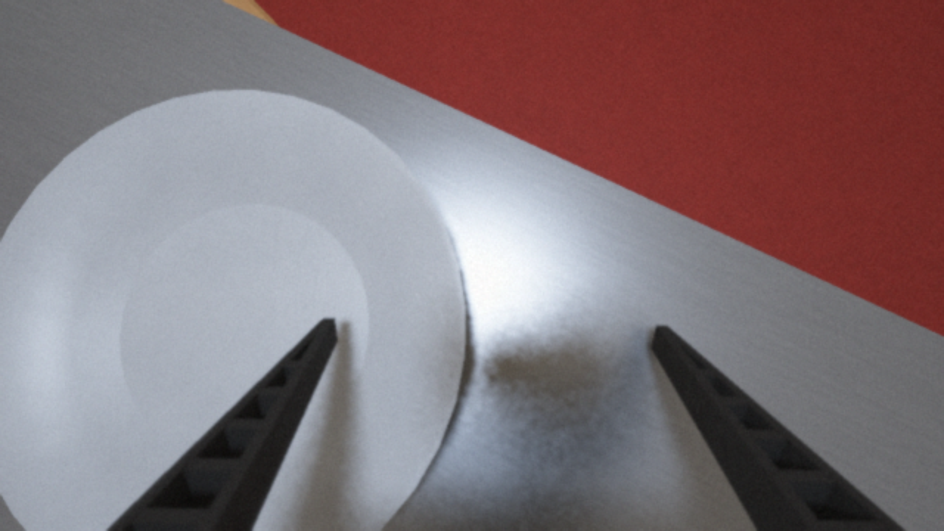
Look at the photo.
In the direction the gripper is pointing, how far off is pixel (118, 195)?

3.1 cm more.

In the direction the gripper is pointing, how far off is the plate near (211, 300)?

1.8 cm more.

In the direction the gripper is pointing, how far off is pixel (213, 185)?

3.8 cm more.

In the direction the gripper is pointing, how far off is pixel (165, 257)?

2.7 cm more.

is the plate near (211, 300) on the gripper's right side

No.

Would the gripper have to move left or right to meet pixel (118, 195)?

Left, as far as I can tell.

